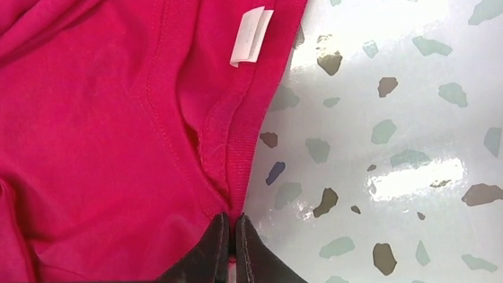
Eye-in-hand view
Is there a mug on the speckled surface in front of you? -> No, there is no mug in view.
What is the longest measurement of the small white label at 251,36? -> roughly 2.8 centimetres
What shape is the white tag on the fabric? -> The tag is roughly rectangular.
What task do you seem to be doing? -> I seem to be handling a piece of red fabric, perhaps to fold or straighten it.
